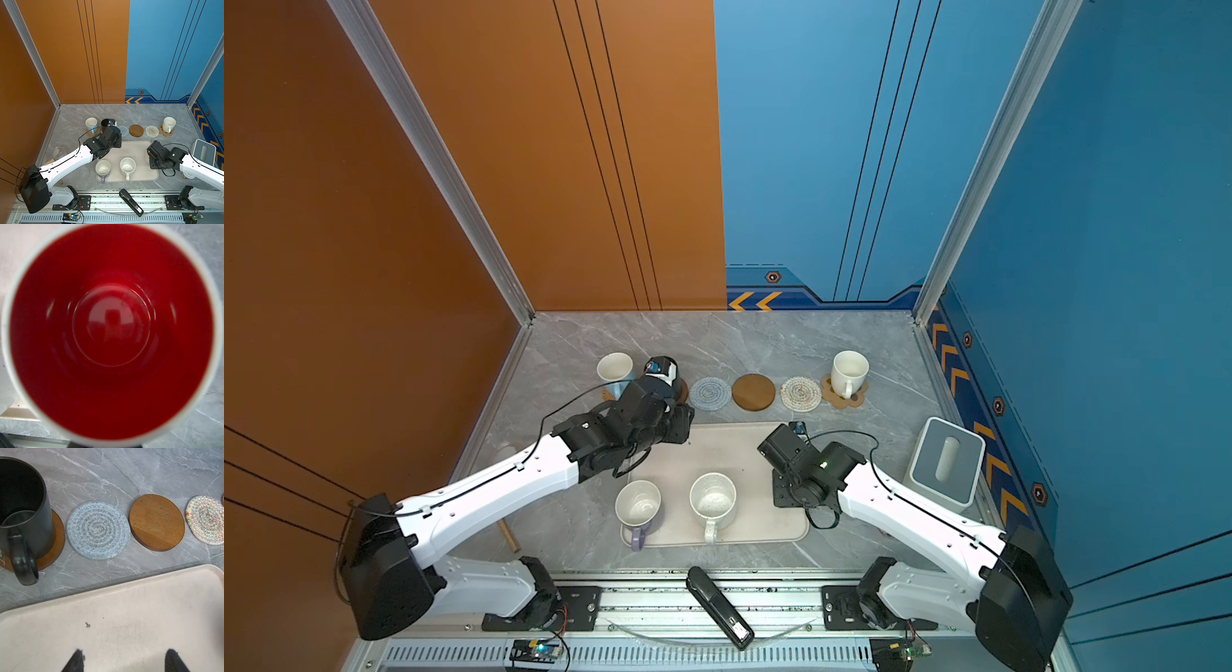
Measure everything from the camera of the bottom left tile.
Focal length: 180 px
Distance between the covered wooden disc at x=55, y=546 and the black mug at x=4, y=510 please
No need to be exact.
It's about 8 centimetres.
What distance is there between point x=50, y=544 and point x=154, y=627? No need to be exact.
Somewhere around 19 centimetres.
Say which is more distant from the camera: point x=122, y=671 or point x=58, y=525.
Point x=58, y=525.
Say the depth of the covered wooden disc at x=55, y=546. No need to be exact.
It's roughly 28 centimetres from the lens.
